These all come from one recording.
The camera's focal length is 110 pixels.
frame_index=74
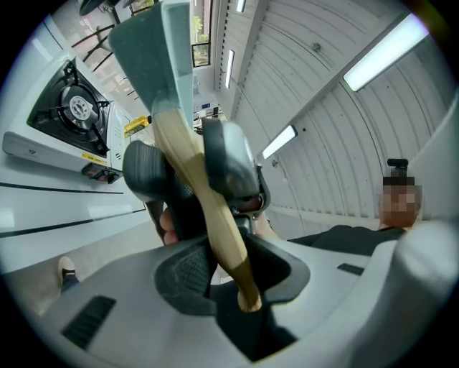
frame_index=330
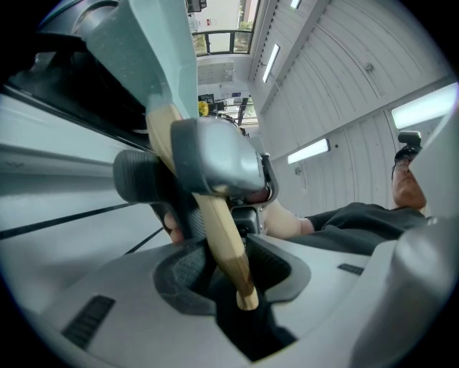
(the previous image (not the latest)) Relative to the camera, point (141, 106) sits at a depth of 200 cm.
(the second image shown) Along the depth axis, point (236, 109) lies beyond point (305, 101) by 242 cm.
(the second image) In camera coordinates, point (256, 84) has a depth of 329 cm.
